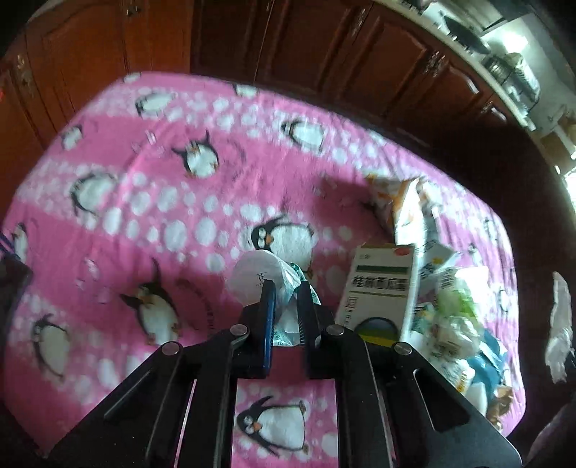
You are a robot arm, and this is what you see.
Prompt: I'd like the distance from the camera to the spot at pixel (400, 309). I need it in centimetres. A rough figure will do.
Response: 12 centimetres.

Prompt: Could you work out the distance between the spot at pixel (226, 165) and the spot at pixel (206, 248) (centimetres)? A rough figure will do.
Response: 8 centimetres.

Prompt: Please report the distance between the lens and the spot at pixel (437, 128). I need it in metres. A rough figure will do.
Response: 0.97 metres.

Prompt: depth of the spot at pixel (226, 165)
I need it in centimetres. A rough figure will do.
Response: 19 centimetres.

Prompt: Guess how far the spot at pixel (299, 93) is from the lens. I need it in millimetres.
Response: 1014 millimetres.

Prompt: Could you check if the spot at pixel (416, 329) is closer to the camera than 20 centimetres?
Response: Yes.

